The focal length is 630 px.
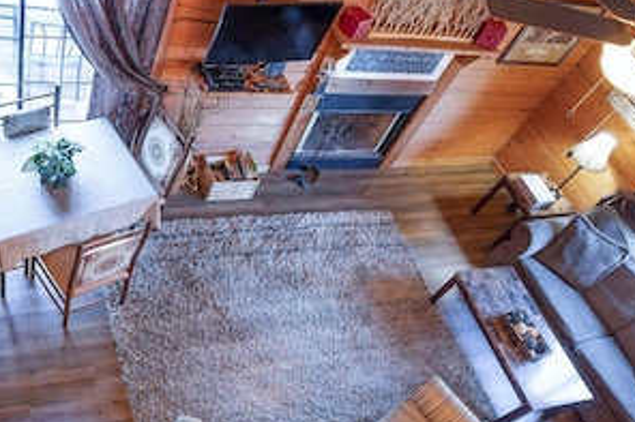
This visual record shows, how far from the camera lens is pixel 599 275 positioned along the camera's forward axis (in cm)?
519

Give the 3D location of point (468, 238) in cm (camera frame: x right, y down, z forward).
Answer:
(128, 28, 592)

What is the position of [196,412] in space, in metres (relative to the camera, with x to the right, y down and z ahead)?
(-0.75, 1.25, 3.71)

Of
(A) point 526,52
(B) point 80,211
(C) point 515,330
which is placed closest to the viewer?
(B) point 80,211

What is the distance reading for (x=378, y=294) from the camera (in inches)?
198

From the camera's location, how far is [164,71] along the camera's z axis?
14.2 ft

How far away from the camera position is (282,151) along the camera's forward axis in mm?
5433

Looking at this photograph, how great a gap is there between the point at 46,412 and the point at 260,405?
1.34m

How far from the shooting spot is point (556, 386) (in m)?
4.48

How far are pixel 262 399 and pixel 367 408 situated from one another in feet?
2.40

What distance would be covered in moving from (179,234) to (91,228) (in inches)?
44.8

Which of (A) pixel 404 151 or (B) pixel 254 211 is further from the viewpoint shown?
(A) pixel 404 151

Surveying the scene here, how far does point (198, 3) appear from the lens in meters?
4.03

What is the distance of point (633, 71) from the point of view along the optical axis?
2.38m

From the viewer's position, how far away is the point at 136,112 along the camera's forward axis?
432cm

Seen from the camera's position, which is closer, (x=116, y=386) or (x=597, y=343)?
(x=116, y=386)

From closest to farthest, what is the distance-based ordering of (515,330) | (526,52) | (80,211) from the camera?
(80,211), (515,330), (526,52)

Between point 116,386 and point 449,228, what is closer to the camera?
point 116,386

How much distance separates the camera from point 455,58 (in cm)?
540

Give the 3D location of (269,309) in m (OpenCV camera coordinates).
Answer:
(-0.37, 0.72, 4.51)

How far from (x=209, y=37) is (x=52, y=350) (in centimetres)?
230

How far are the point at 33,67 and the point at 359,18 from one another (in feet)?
7.14

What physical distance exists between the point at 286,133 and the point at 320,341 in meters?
1.78
